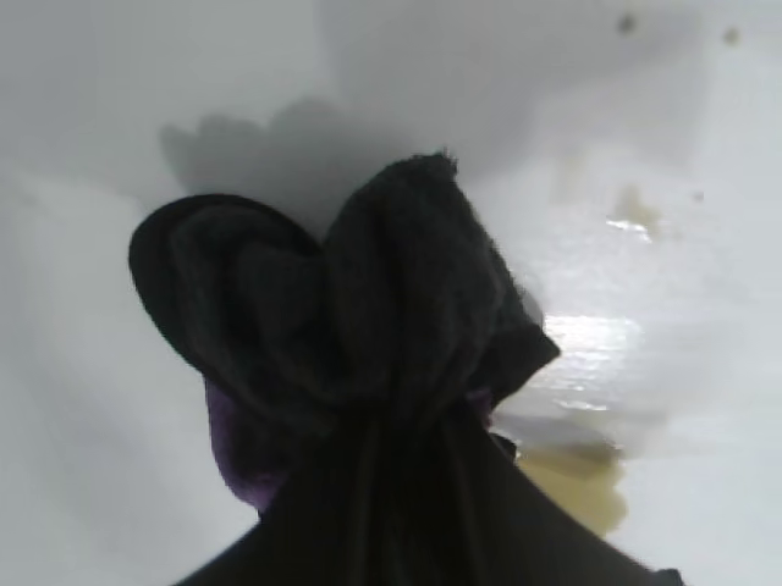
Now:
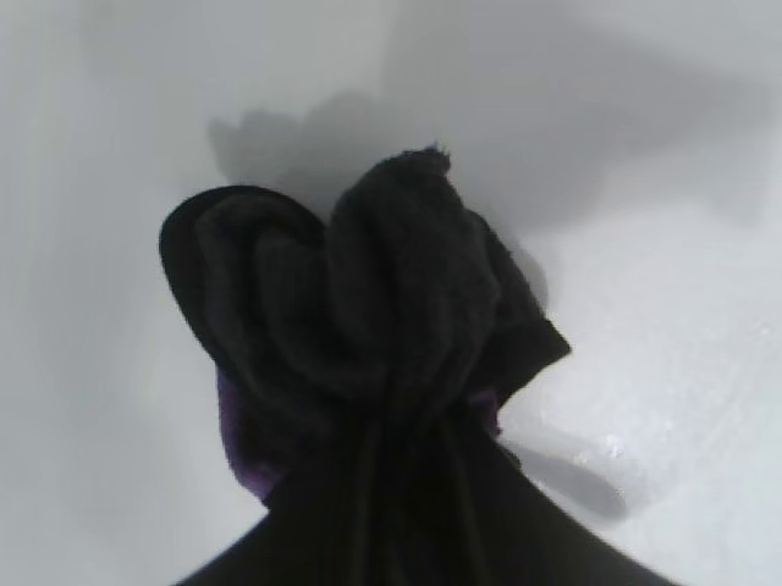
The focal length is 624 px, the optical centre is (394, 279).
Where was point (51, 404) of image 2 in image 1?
[149, 435]
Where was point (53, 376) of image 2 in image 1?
[148, 407]
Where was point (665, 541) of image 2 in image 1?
out of view
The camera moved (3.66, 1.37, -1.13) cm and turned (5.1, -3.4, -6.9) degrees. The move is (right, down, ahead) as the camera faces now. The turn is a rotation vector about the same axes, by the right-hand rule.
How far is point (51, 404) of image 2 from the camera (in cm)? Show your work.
Match in image 1: (149, 435)
Lens distortion: small
Corrected for the turn = (149, 435) rotated by (-5.1, 3.4, 6.9) degrees = (165, 462)
Disparity in x = 165 - 51 = 114 px
Pixels from centre = 165 - 394 = -229 px
Depth = (focal length × move right - pixels from centre × move ahead) / disparity = (624 × 3.66 - (-229) × (-1.13)) / 114 = (2283.84 - 258.77) / 114 = 2025.07 / 114 = 17.8 cm
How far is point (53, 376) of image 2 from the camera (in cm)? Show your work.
Match in image 1: (148, 407)
Lens distortion: small
Corrected for the turn = (148, 407) rotated by (-5.1, 3.4, 6.9) degrees = (169, 434)
Disparity in x = 169 - 53 = 116 px
Pixels from centre = 169 - 394 = -225 px
Depth = (focal length × move right - pixels from centre × move ahead) / disparity = (624 × 3.66 - (-225) × (-1.13)) / 116 = (2283.84 - 254.25) / 116 = 2029.59 / 116 = 17.5 cm
